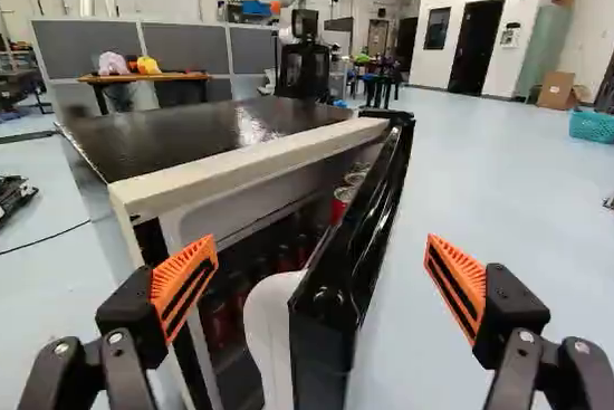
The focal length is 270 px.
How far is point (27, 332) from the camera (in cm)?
90.2
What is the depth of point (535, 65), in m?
5.120
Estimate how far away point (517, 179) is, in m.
2.212
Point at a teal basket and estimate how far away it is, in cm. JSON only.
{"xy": [597, 126], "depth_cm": 314.0}
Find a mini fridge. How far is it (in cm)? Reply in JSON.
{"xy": [218, 126], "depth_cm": 41.3}
